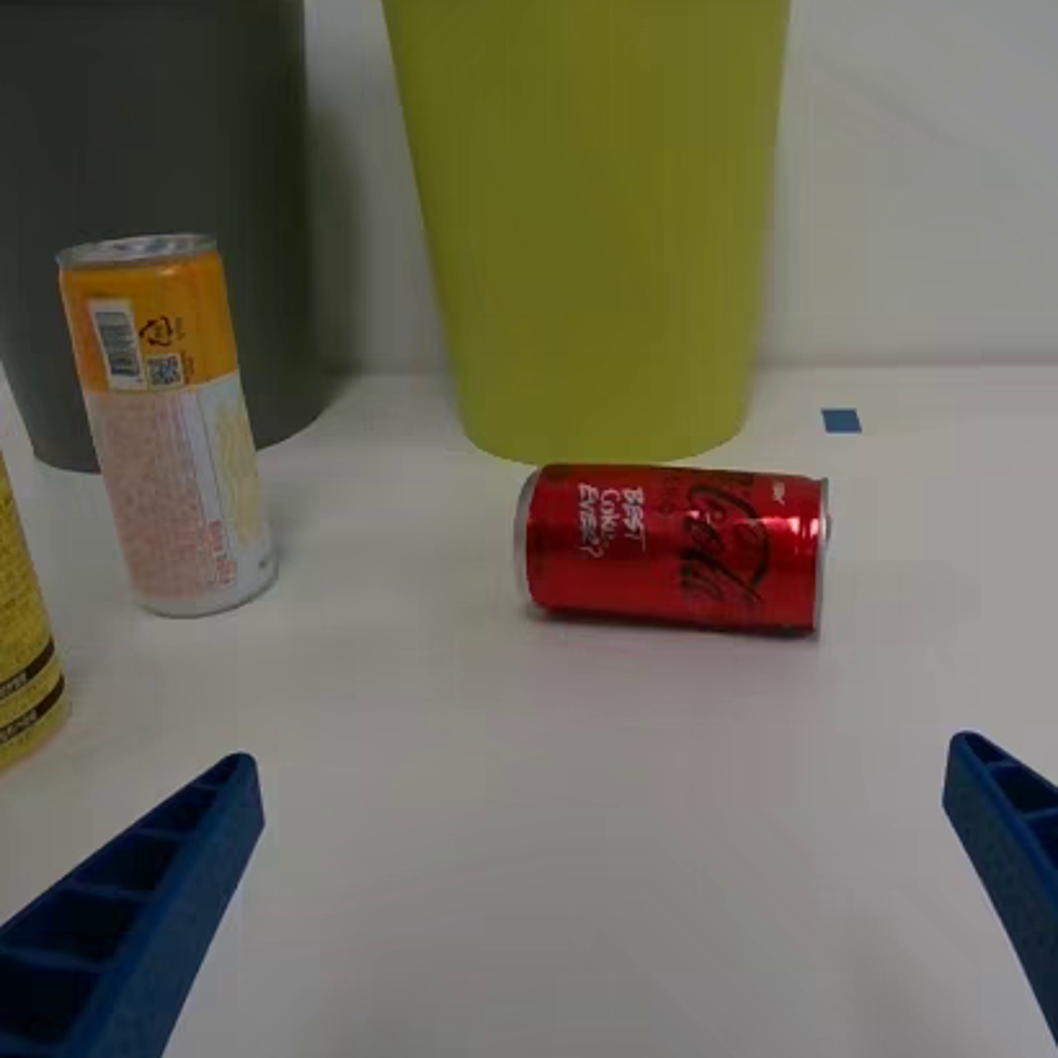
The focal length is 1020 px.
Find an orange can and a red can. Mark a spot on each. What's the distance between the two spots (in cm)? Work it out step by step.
Orange can: pixel (156, 341), depth ≈ 33.4 cm
Red can: pixel (648, 543), depth ≈ 33.6 cm
Offset across the image ≈ 17.6 cm
Depth offset = 33.6 - 33.4 = 0.2 cm
Total distance = √(offset across the image² + depth offset²) = √(17.6² + 0.2²) = 17.6 cm
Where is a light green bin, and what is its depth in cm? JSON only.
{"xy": [594, 181], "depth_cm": 43.9}
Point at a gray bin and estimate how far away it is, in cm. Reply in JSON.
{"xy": [86, 112], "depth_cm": 43.9}
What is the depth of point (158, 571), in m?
0.367
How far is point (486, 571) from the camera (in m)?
0.404
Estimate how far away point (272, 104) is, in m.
0.494
